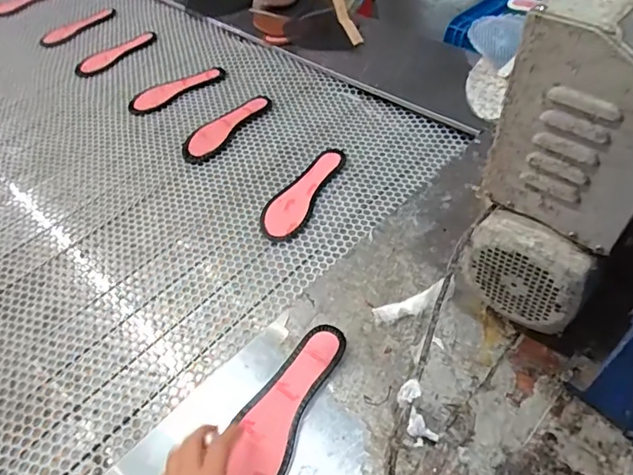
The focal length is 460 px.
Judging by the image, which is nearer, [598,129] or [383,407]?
[598,129]

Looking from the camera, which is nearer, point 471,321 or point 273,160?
point 471,321

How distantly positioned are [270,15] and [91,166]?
60.2 cm

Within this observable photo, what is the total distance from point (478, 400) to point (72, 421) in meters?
0.512

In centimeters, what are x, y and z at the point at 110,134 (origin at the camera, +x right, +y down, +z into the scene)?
(-43.8, -21.9, 97.8)

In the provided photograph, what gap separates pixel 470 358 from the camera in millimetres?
569

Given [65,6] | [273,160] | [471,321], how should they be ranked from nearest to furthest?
1. [471,321]
2. [273,160]
3. [65,6]

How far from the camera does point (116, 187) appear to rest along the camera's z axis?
873mm

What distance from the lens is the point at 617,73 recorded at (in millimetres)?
345

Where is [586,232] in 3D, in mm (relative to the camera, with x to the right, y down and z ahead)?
(264, -5, 450)

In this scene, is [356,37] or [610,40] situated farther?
[356,37]

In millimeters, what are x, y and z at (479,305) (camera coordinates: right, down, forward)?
(217, 90, 613)

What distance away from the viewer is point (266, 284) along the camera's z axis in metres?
0.710

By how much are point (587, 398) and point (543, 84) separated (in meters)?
0.354

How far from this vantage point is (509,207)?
49.9cm

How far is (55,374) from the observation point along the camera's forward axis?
64.1 cm

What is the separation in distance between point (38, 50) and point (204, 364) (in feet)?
3.536

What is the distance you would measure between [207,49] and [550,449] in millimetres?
1101

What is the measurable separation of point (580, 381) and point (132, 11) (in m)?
1.414

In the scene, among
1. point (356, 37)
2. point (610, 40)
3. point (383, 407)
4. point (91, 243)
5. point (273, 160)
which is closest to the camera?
point (610, 40)

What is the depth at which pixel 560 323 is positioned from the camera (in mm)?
504

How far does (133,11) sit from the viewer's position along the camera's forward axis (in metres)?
1.323

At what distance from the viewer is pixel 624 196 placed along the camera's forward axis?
399 mm
